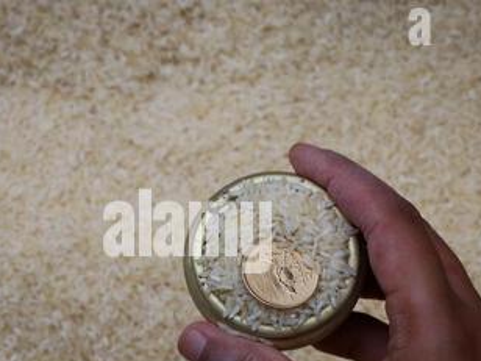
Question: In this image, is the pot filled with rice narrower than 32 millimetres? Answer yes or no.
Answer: no

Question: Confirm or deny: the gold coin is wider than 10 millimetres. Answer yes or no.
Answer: yes

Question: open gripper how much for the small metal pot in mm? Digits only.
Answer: 55

